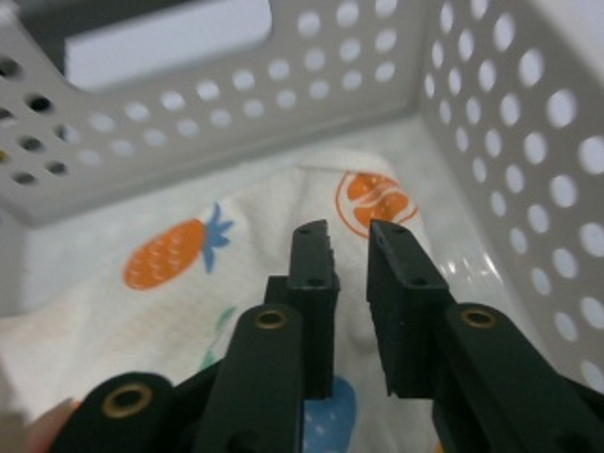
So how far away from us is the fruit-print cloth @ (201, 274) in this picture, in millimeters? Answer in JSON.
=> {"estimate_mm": 159}
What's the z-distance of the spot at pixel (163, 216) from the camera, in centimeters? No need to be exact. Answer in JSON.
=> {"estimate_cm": 18}
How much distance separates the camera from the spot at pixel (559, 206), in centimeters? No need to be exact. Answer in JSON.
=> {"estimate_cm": 11}
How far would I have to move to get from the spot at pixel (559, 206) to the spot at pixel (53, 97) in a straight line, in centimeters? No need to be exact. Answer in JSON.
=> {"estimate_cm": 17}
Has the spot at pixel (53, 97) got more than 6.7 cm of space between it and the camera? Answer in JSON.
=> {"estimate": true}
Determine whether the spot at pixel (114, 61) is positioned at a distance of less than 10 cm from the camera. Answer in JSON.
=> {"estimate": false}
